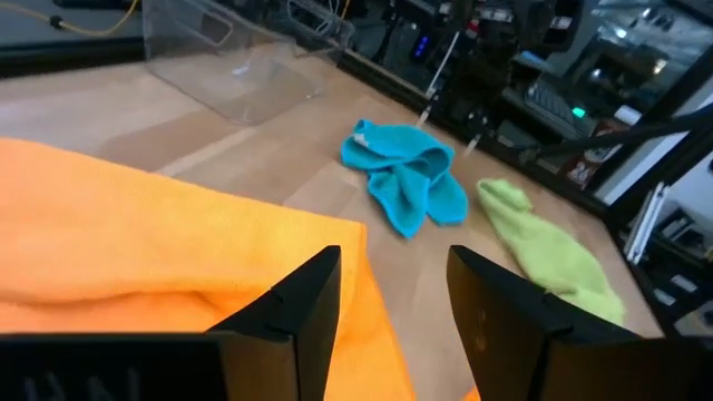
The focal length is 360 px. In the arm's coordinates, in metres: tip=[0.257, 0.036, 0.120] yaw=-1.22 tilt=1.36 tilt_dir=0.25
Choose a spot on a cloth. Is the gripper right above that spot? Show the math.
Cloth: pixel (167, 256)
Where the gripper would land: below the picture
Gap right in the picture ~ -0.085 m
Gap up in the picture ~ 0.090 m
Picture right, in the arm's axes = (cos(yaw), sin(yaw)) = (cos(-1.22), sin(-1.22)) = (0.344, -0.939)
Picture up, in the arm's axes = (-sin(yaw), cos(yaw)) = (0.939, 0.344)
Move = gap right * picture right + gap up * picture up = -0.085 * (0.344, -0.939) + 0.090 * (0.939, 0.344) = (0.055, 0.111) m
New position = tip + move = (0.257, 0.036) + (0.055, 0.111) = (0.312, 0.147) m
Distance to move = sqrt(0.055**2 + 0.111**2) = 0.124 m
Lined up (within 0.02 m)? 0.124 >= 0.02, so no
